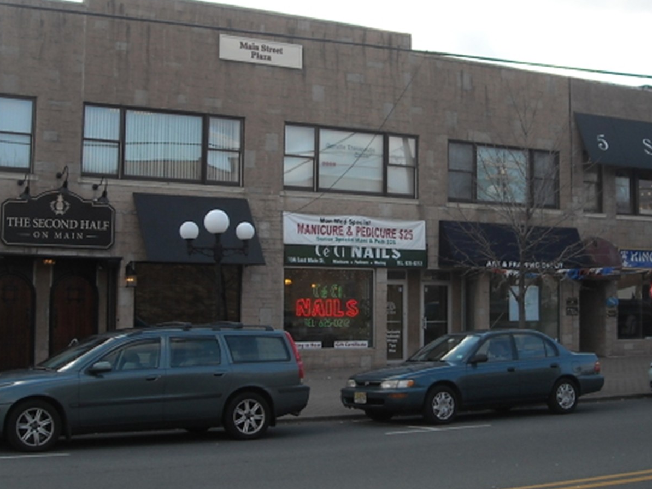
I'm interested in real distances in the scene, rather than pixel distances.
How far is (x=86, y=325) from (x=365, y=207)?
7209 mm

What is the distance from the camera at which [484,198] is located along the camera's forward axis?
27172 mm

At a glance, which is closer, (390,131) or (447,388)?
(447,388)

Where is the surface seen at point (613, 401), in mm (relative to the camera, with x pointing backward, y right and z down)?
(-19882, 5563, 3032)

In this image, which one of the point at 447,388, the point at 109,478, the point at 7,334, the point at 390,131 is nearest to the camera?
the point at 109,478

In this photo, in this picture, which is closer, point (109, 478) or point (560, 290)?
point (109, 478)

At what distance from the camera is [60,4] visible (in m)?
21.9

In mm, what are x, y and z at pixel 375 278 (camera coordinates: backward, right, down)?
(-25419, 1217, 831)

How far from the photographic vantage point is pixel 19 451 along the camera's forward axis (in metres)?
13.0

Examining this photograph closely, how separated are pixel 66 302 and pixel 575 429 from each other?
1172 cm

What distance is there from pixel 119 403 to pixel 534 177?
16701 mm

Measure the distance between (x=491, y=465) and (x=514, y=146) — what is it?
17162mm

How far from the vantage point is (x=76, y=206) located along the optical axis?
21708mm

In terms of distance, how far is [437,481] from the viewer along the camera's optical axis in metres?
10.6

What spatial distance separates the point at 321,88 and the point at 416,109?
9.10 feet

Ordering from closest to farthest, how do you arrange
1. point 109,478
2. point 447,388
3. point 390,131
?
point 109,478
point 447,388
point 390,131

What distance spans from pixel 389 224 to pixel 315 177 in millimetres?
2232

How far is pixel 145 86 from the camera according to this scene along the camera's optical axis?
22.7 meters

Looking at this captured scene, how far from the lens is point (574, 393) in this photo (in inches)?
695

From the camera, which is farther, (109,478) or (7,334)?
(7,334)

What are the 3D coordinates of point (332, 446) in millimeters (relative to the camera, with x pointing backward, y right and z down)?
(-13577, 83, 2630)

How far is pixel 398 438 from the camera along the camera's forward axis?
14.3 metres

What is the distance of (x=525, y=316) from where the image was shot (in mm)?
27371
